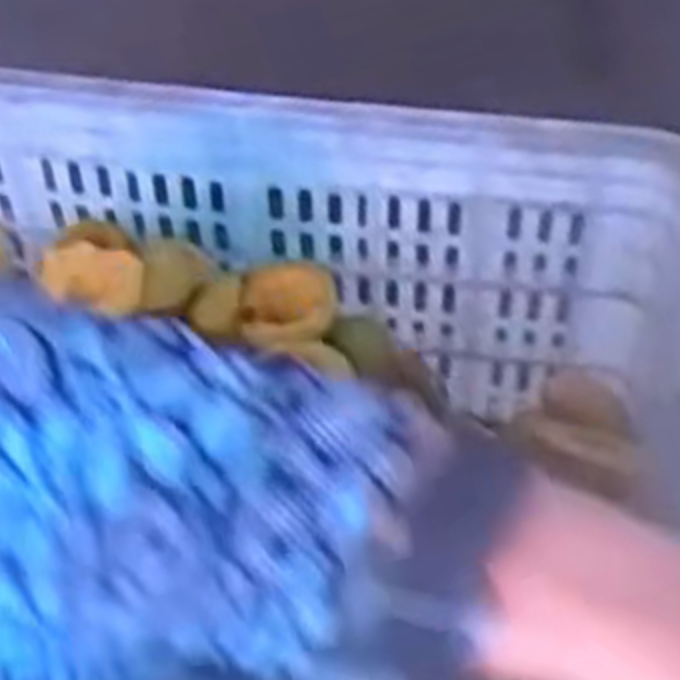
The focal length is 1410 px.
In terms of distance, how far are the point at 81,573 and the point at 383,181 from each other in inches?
20.80

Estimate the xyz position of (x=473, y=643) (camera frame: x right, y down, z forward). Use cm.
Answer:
(3.1, 7.1, 33.5)

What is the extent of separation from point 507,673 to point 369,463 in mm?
60

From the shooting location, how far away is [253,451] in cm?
32.4

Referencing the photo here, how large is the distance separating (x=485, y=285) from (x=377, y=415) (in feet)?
1.793

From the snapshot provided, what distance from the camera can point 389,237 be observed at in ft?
2.817

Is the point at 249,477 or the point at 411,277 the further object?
the point at 411,277

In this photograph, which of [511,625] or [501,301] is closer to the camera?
[511,625]

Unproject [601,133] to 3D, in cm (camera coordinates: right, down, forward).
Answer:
(14.5, -11.6, 79.1)

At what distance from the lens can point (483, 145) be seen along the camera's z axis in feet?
2.612

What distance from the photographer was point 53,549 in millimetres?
319

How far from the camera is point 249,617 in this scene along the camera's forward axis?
1.078 ft

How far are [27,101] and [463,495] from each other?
22.76 inches

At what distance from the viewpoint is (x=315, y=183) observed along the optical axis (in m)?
0.837

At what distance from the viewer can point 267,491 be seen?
323 millimetres

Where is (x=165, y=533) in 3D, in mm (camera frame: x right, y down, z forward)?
(-39, 43, 318)

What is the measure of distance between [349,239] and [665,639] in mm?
560

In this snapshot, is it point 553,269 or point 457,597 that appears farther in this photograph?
point 553,269

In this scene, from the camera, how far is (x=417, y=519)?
0.330 meters

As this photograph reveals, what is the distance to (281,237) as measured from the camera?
0.876 metres

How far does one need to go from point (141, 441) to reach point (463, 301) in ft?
1.949
